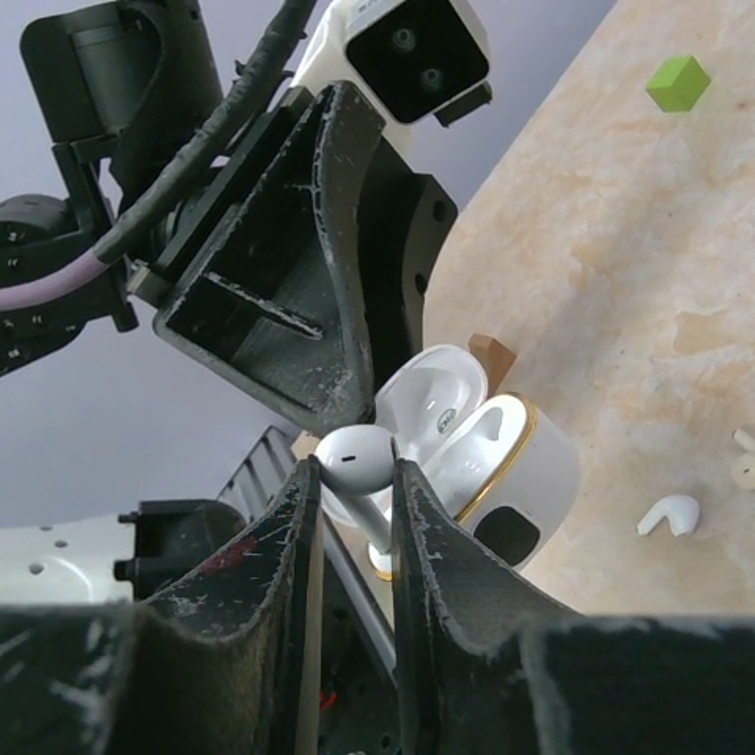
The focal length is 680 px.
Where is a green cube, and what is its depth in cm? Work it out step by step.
Position in the image: (680, 79)
Endpoints: (658, 69), (698, 98)
Size in the image = sqrt((698 - 658)**2 + (98 - 69)**2) = 49 px
True size ~ 3.4 cm
Distance = focal length * true size / size in the image = 680 * 3.4 / 49 = 47.2 cm
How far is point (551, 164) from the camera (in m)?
0.563
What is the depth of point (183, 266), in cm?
21.7
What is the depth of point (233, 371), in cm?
19.3
